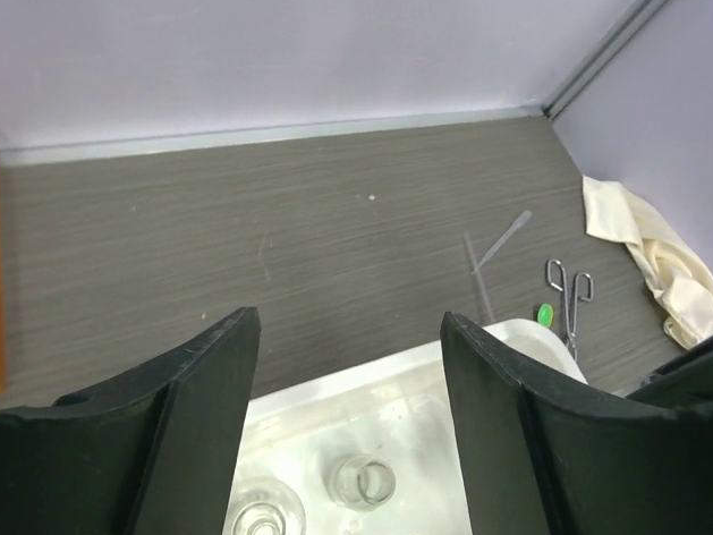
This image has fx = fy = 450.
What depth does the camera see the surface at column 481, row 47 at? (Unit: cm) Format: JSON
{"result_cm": 61.4}
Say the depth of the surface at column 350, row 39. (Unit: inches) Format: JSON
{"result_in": 20.4}
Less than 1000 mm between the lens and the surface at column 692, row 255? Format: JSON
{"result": true}
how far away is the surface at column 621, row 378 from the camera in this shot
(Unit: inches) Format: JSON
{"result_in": 22.9}
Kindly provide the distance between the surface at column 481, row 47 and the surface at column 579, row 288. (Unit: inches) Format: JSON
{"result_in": 14.4}
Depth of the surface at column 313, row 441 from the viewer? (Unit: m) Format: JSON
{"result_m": 0.434}
